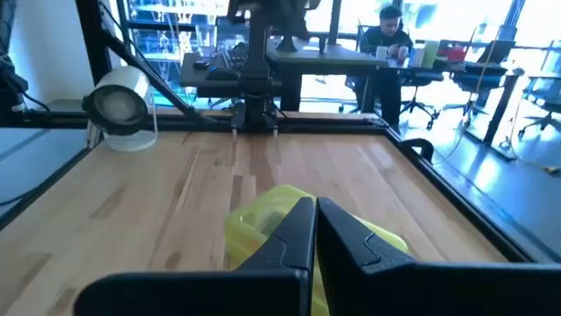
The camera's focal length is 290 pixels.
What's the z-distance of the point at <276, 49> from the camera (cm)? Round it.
Approximately 112 cm
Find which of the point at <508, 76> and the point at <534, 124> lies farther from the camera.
The point at <534, 124>
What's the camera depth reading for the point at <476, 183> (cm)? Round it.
Approximately 230 cm
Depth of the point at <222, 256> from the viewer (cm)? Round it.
Approximately 40 cm
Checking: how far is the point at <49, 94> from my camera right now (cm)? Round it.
Approximately 307 cm
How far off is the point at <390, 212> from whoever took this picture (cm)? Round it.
Approximately 50 cm
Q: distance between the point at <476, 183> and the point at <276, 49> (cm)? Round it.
Approximately 208 cm
